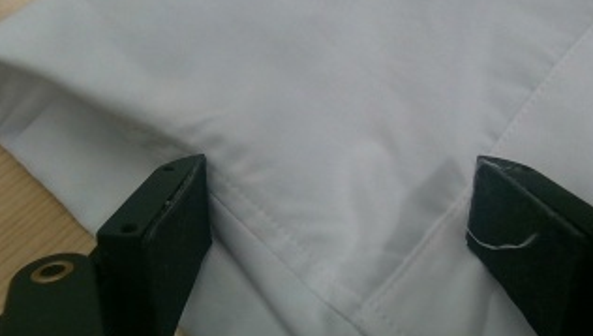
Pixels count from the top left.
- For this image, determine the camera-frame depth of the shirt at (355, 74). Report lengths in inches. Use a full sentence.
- Looking through the camera, the shirt at (355, 74) is about 4.6 inches away.
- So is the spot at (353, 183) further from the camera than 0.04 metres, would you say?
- Yes
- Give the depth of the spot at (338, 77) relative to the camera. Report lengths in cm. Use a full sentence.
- The spot at (338, 77) lies at roughly 11.4 centimetres from the camera.
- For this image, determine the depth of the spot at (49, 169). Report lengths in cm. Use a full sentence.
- The spot at (49, 169) has a depth from the camera of 10.1 centimetres.
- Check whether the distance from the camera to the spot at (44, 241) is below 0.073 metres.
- No
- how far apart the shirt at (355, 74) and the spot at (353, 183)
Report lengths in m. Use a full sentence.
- Taking depth into account, the shirt at (355, 74) and the spot at (353, 183) are 0.035 metres apart.
